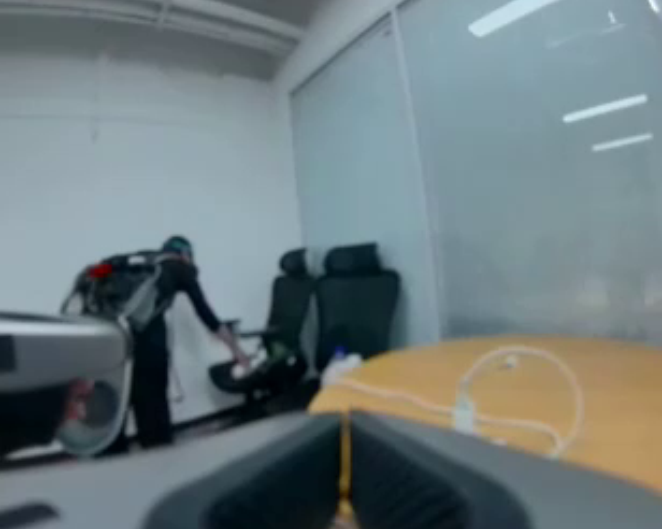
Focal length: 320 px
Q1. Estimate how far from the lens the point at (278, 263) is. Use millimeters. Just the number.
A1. 2270

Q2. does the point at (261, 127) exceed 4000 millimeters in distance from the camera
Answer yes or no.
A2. No

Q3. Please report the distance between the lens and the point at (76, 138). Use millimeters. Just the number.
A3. 1645

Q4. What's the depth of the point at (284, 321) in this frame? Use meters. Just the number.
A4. 2.059

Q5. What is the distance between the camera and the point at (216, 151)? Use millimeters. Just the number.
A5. 2146

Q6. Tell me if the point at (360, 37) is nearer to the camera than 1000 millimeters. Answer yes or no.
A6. No

